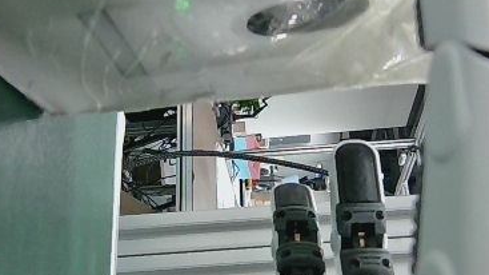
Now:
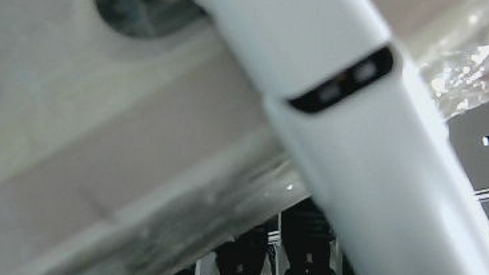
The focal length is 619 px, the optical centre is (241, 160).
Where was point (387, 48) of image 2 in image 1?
moved
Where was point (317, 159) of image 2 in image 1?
moved
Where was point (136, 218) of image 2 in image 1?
moved
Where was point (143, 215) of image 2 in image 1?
moved
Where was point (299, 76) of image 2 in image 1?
moved
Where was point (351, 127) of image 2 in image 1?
moved
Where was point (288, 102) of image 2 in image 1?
moved
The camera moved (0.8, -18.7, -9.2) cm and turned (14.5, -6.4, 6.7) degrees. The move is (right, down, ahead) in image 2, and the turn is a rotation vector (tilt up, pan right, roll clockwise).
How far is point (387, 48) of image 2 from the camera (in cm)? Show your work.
In image 1: it moved, so can't triangulate
Depth ≈ 7.7 cm
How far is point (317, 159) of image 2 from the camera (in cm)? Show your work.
In image 1: it moved, so can't triangulate
Depth ≈ 7.9 cm
